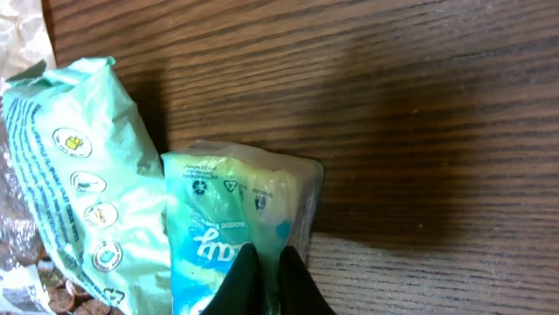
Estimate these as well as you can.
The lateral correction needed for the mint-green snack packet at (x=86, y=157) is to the left.
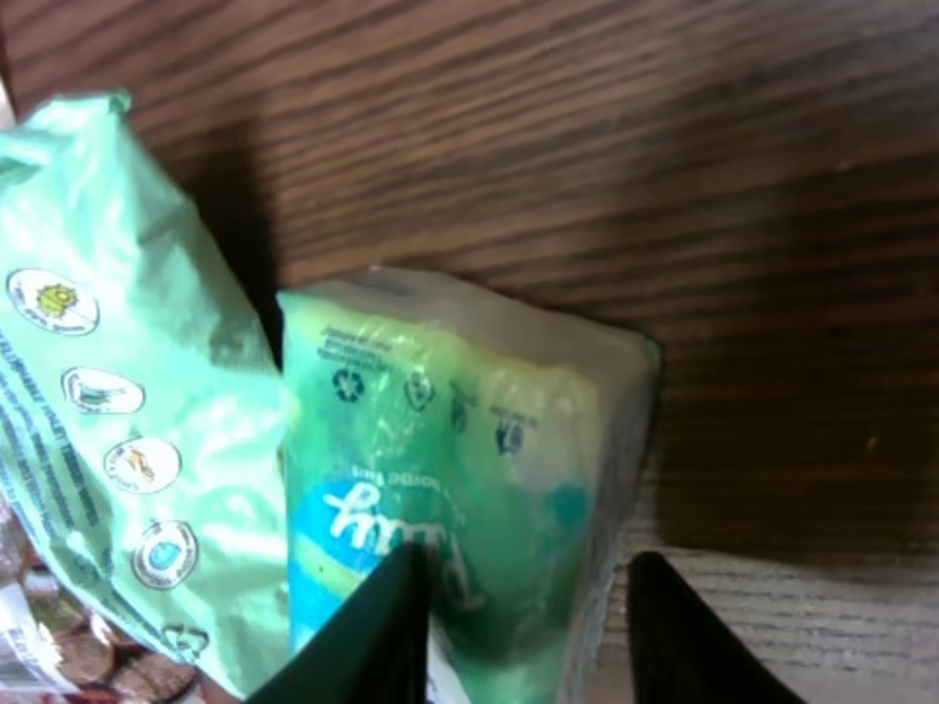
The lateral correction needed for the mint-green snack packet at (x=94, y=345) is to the left.
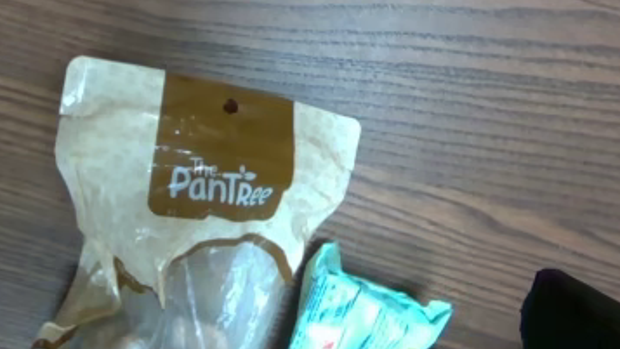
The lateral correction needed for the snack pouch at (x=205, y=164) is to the left.
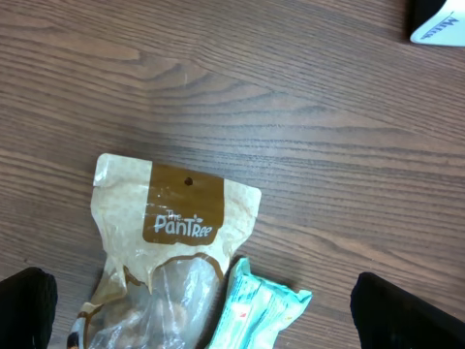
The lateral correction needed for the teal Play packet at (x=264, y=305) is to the right.
